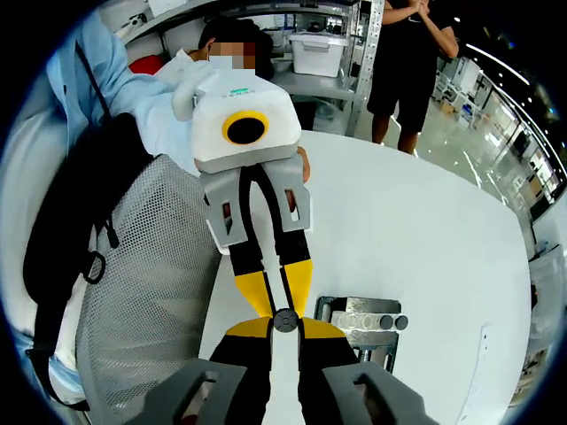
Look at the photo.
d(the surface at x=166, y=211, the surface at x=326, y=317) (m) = 0.272
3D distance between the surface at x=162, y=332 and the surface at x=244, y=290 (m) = 0.254
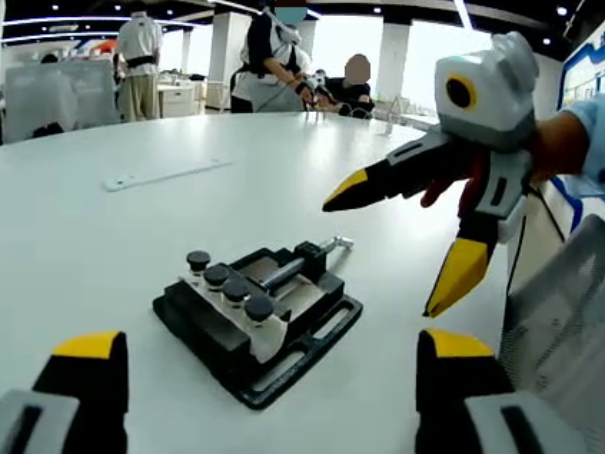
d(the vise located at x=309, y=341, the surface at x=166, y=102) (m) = 3.667
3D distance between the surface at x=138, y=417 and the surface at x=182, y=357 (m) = 0.065
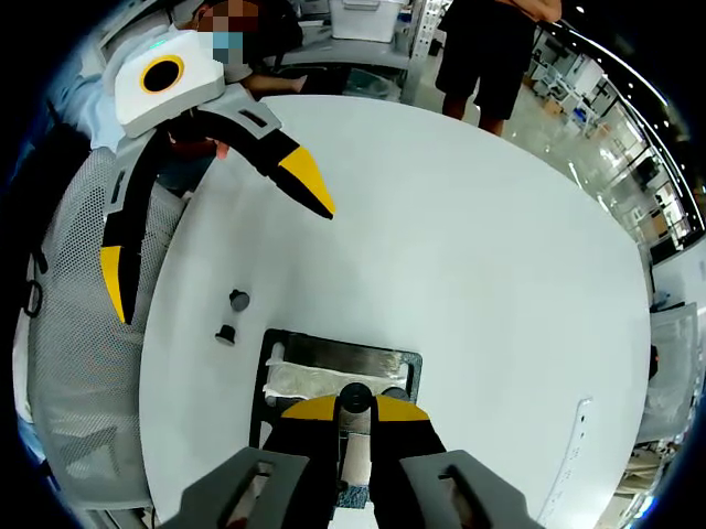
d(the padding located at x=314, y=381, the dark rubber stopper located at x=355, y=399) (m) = 0.043
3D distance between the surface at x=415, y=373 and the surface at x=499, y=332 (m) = 0.105
